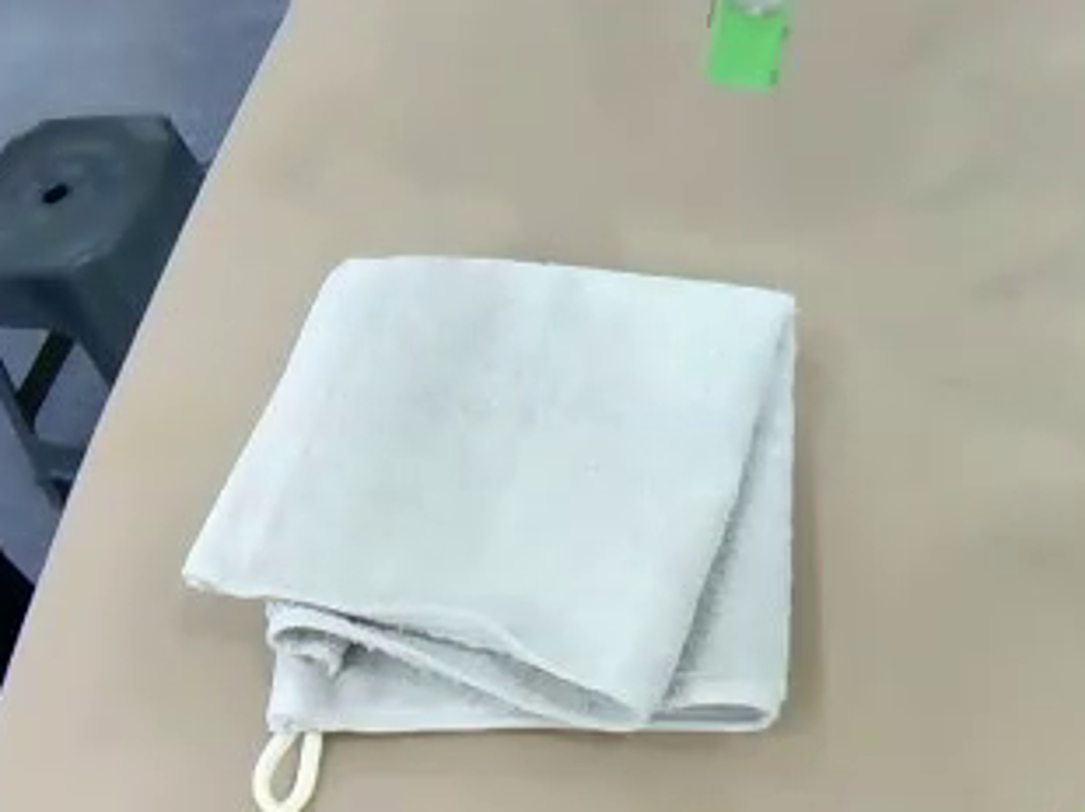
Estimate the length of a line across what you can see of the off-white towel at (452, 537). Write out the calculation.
Real size ≈ 19.7 cm
Endpoints: (201, 537), (789, 537)
Size in the image = 789 − 201 = 588 px
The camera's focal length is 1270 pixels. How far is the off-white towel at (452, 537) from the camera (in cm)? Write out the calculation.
Distance from the camera = focal length × real size / size in the image = 1270 × 19.7 / 588 = 42.5 cm
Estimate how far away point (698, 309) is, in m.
0.458
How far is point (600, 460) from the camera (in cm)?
43.3
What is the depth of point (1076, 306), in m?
0.487
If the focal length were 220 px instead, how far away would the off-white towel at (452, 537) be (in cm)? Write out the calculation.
Distance from the camera = focal length × real size / size in the image = 220 × 19.7 / 588 = 7.4 cm
